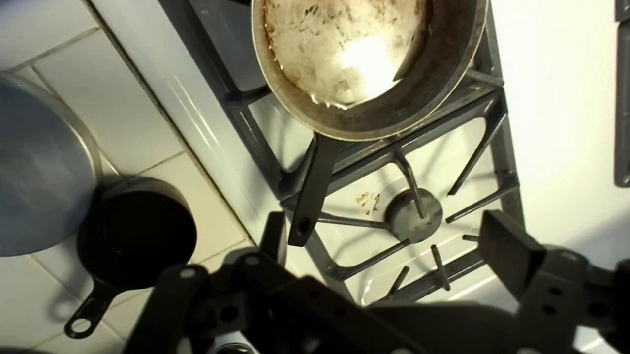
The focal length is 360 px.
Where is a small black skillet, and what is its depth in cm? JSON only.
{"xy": [138, 231], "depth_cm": 32.4}
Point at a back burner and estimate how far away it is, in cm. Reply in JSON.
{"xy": [413, 216], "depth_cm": 42.1}
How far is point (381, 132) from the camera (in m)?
0.275
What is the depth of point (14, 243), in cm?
29.8
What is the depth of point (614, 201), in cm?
49.2
